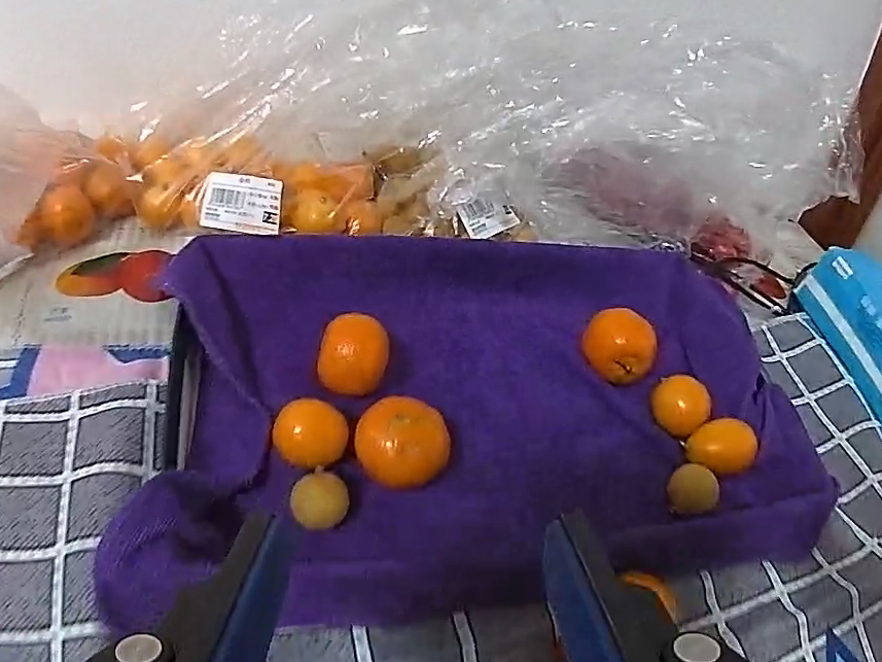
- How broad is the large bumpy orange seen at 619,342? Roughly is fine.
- around 4 cm
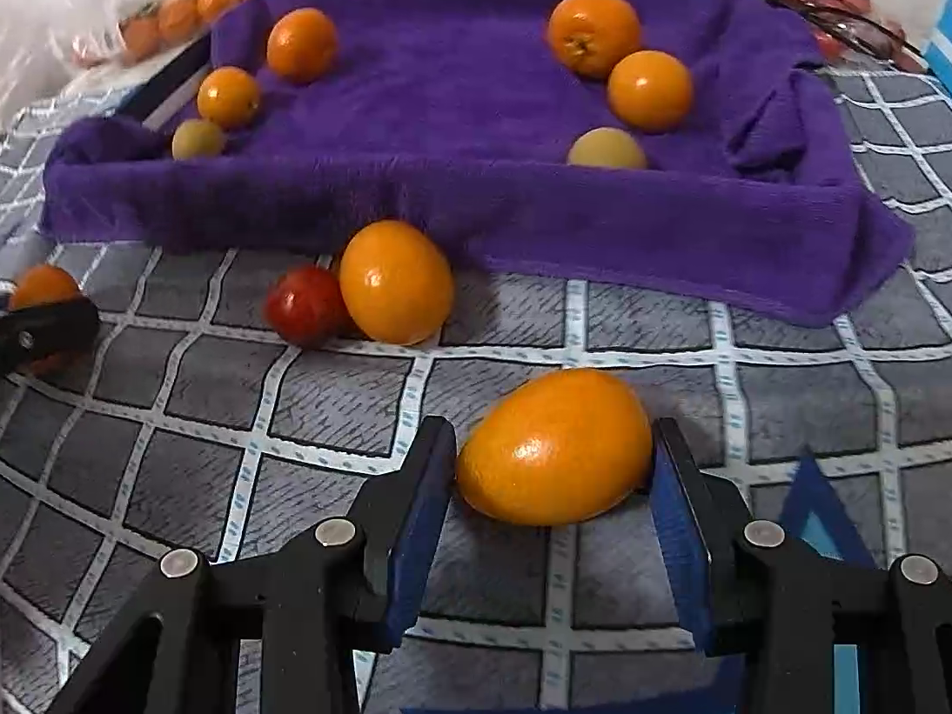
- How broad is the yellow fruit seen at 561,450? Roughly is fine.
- around 4 cm
